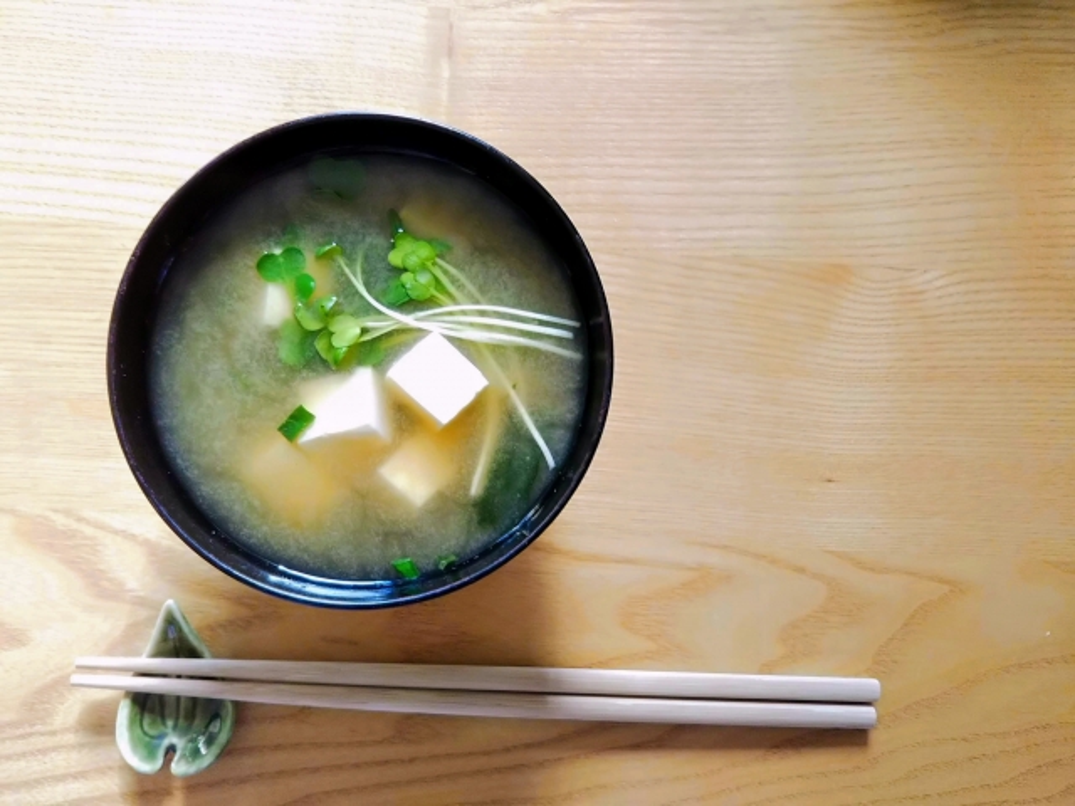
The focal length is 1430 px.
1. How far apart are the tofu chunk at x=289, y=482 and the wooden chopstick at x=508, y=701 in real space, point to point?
About 0.085 m.
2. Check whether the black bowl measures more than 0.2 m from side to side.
No.
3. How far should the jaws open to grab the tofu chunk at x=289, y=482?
About 0.016 m.
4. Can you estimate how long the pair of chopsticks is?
About 0.219 m.
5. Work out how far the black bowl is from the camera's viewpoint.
About 0.357 m.
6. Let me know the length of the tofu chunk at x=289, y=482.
About 0.026 m.
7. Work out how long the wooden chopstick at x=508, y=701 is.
About 0.217 m.
